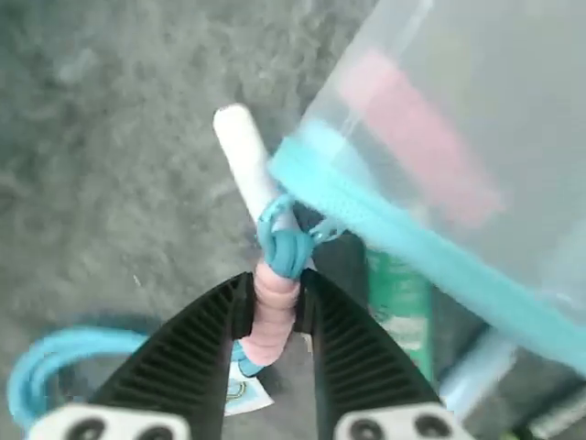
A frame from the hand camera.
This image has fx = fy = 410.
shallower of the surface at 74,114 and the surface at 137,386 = The surface at 137,386
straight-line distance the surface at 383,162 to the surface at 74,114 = 4 inches
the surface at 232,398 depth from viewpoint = 6 inches
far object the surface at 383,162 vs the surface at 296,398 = The surface at 296,398
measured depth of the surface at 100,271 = 6 inches
